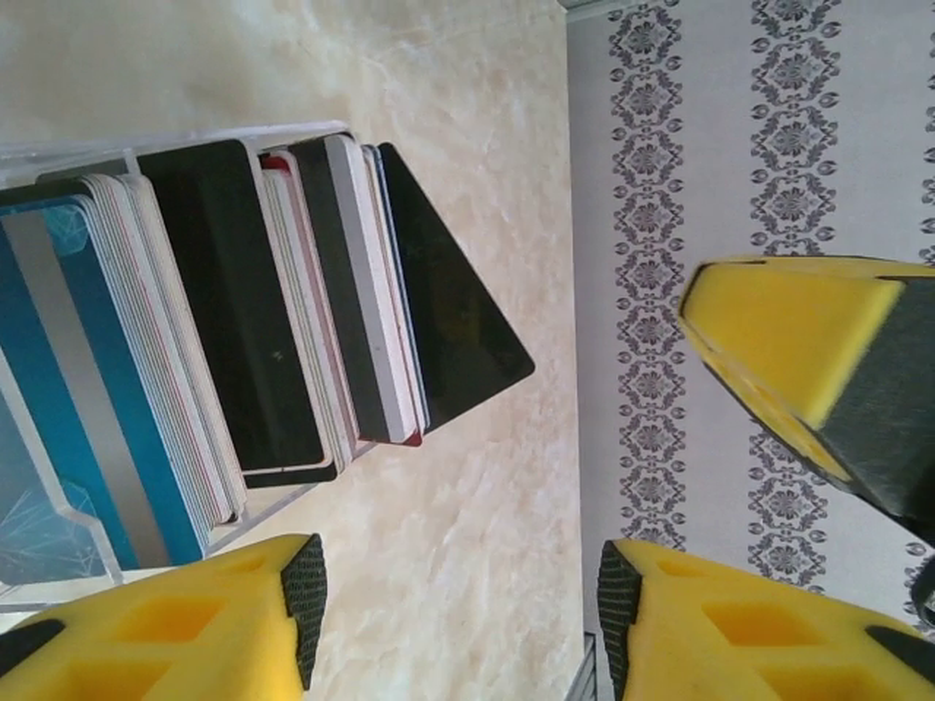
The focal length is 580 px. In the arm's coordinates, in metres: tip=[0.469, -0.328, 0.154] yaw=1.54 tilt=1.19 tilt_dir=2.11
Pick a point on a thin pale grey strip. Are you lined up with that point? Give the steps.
Thin pale grey strip: pixel (27, 234)
Spot straight below the gripper: (121, 512)
Offset right in the picture ≈ -0.024 m
Offset up in the picture ≈ 0.059 m
Picture right, in the arm's axes = (cos(yaw), sin(yaw)) = (cos(1.54), sin(1.54)) = (0.031, 1.000)
Picture up, in the arm's axes = (-sin(yaw), cos(yaw)) = (-1.000, 0.031)
Move = offset right × picture right + offset up × picture up = -0.024 × (0.031, 1.000) + 0.059 × (-1.000, 0.031) = (-0.060, -0.022) m
New position = tip + move = (0.469, -0.328) + (-0.060, -0.022) = (0.409, -0.350) m
Length of the move = √((-0.060)² + (-0.022)²) = 0.064 m
Lined up (within 0.02 m)? 0.064 ≥ 0.02, so no
